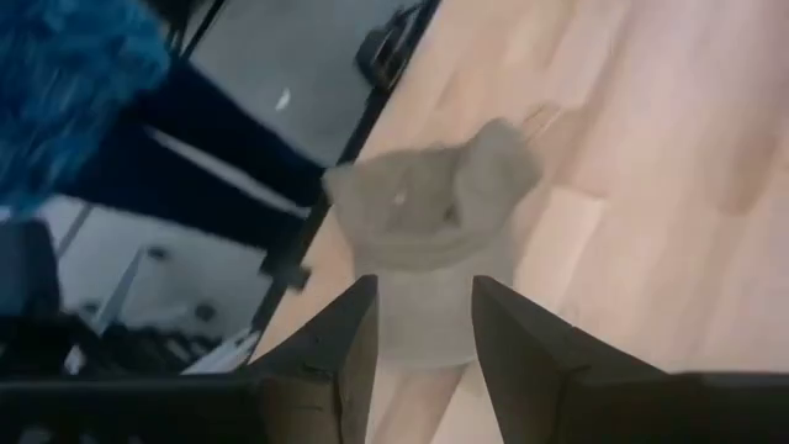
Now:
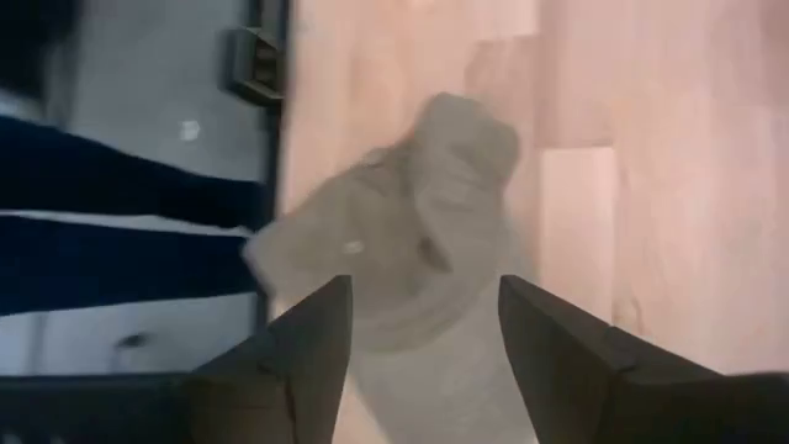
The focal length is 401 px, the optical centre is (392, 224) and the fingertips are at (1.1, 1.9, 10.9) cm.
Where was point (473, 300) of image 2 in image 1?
[469, 253]
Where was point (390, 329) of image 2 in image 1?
[406, 252]
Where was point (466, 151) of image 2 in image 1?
[501, 162]
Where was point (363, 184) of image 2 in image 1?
[423, 161]
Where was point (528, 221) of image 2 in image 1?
[523, 233]
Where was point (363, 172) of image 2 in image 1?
[427, 153]
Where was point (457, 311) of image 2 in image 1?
[457, 256]
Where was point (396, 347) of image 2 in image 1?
[405, 265]
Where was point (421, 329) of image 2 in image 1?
[427, 259]
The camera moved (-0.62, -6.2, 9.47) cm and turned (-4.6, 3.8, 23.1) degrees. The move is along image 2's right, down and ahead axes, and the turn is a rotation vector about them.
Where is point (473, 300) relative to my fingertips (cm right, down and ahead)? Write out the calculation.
In image 1: (469, 253)
Lens distortion: small
Without the rotation = (469, 253) rotated by (4.6, -3.8, -23.1) degrees = (441, 195)
Shift in y = 195 - 300 = -105 px
Pixels from centre = 195 - 224 = -29 px
Depth = (focal length * move down - pixels from centre * move ahead) / shift = (401 * (-6.2) - (-29) * 9.47) / (-105) = (-2486.2 - (-274.63)) / (-105) = -2211.57 / (-105) = 21.1 cm
Right of the camera = (x - centre x) * depth / focal length = (473 - 392) * 21.1 / 401 = 4.3 cm
Down from the camera = (y - centre y) * depth / focal length = (300 - 224) * 21.1 / 401 = 4.0 cm
Offset = (right, down, depth) - fingertips = (4.3, 4.0, 21.1) - (1.1, 1.9, 10.9) = (3.2, 2.1, 10.2) cm
Would the fingertips close on that exact spot? no
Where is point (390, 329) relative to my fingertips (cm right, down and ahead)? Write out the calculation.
In image 1: (406, 252)
Lens distortion: small
Without the rotation = (406, 252) rotated by (4.6, -3.8, -23.1) degrees = (384, 218)
Shift in y = 218 - 329 = -111 px
Pixels from centre = 218 - 224 = -6 px
Depth = (focal length * move down - pixels from centre * move ahead) / shift = (401 * (-6.2) - (-6) * 9.47) / (-111) = (-2486.2 - (-56.82)) / (-111) = -2429.38 / (-111) = 21.9 cm
Right of the camera = (x - centre x) * depth / focal length = (390 - 392) * 21.9 / 401 = -0.1 cm
Down from the camera = (y - centre y) * depth / focal length = (329 - 224) * 21.9 / 401 = 5.7 cm
Offset = (right, down, depth) - fingertips = (-0.1, 5.7, 21.9) - (1.1, 1.9, 10.9) = (-1.2, 3.8, 11.0) cm
Would the fingertips close on that exact spot? no
